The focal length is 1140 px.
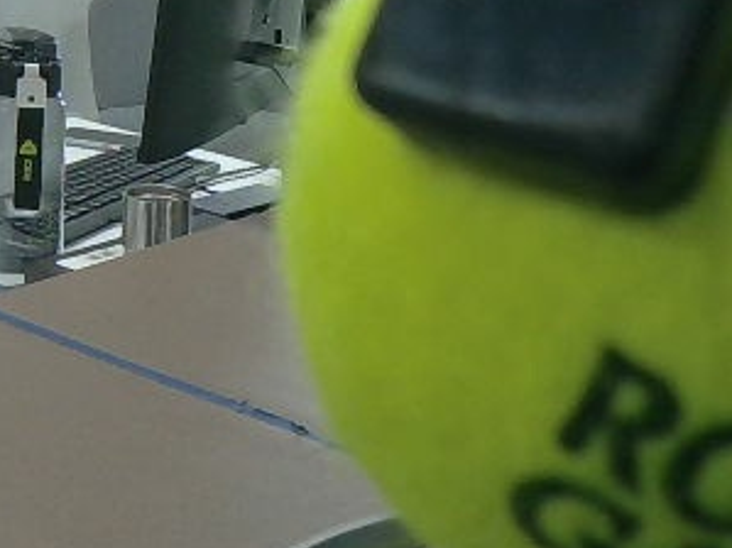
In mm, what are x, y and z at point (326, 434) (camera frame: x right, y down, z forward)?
(-21, 89, 634)

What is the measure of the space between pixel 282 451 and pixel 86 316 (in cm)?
21.5

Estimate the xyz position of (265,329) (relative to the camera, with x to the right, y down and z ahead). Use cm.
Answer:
(-6.7, 3.7, 77.5)

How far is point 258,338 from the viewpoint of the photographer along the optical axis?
755 mm

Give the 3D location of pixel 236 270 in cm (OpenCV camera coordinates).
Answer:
(-9.9, -0.3, 88.2)

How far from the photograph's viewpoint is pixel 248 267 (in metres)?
0.89

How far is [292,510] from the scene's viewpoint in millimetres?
557

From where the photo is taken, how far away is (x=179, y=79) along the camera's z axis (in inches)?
39.94

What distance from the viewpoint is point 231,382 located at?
690 mm

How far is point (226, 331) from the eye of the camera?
2.504ft

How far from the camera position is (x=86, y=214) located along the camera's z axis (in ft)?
4.04

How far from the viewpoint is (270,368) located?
0.71m

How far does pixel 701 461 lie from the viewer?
13.6 cm
